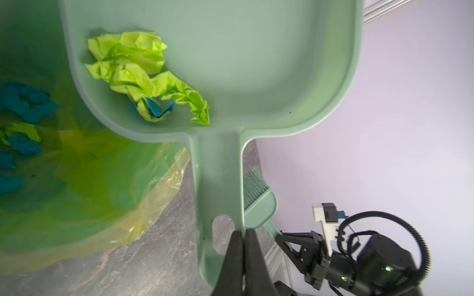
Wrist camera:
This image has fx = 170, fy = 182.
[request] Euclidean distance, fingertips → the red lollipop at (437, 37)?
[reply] red lollipop not found
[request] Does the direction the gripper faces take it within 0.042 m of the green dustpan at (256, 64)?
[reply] no
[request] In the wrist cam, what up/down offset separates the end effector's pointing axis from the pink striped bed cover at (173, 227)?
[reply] not in frame
